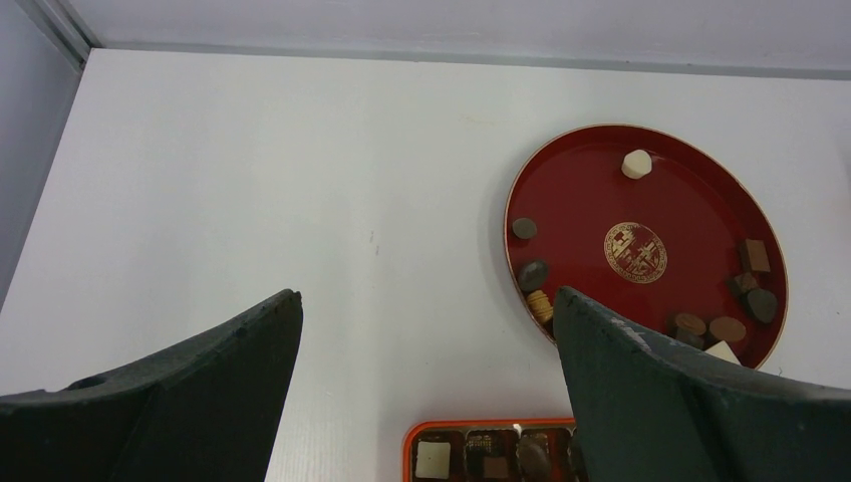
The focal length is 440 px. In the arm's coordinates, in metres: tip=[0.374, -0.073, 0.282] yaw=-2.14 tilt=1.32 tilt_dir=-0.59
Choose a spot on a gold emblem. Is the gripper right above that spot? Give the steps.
Gold emblem: pixel (633, 246)
Where the gripper would land: (405, 387)
Gap right in the picture: about 0.242 m
Gap up in the picture: about 0.144 m
Picture right, in the arm's axes = (cos(yaw), sin(yaw)) = (cos(-2.14), sin(-2.14)) = (-0.539, -0.842)
Picture up, in the arm's axes = (-sin(yaw), cos(yaw)) = (0.842, -0.539)
Move = gap right * picture right + gap up * picture up = 0.242 * (-0.539, -0.842) + 0.144 * (0.842, -0.539) = (-0.009, -0.281) m
Goal = tip + move = (0.374, -0.073) + (-0.009, -0.281) = (0.365, -0.354) m
Distance to move = sqrt((-0.009)^2 + (-0.281)^2) = 0.281 m
Lined up (within 0.02 m)? 0.281 >= 0.02, so no
